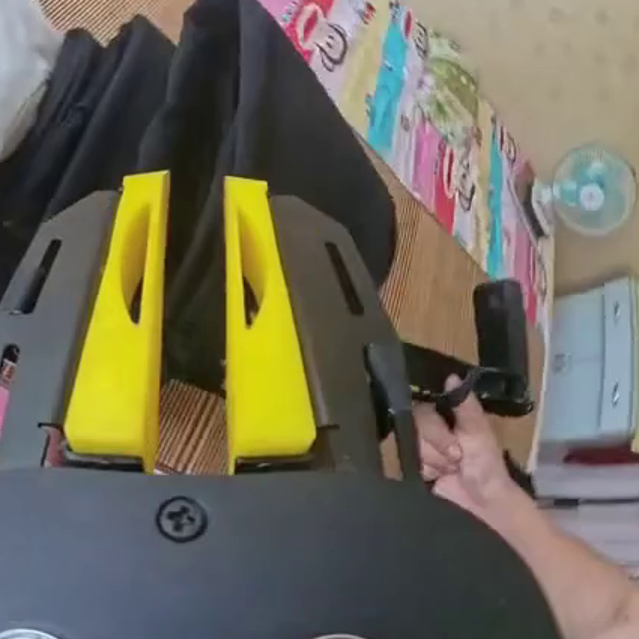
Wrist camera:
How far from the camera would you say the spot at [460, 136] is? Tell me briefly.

From the viewpoint of this photo, the spot at [460, 136] is 127.3 centimeters away.

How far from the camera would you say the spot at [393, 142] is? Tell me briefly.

From the viewpoint of this photo, the spot at [393, 142] is 102.7 centimeters away.

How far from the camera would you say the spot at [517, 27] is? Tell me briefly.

From the viewpoint of this photo, the spot at [517, 27] is 121.0 centimeters away.

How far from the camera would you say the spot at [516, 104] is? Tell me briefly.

From the viewpoint of this photo, the spot at [516, 104] is 150.2 centimeters away.

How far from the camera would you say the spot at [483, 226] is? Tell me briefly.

From the viewpoint of this photo, the spot at [483, 226] is 133.1 centimeters away.

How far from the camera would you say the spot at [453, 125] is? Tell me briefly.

From the viewpoint of this photo, the spot at [453, 125] is 124.7 centimeters away.

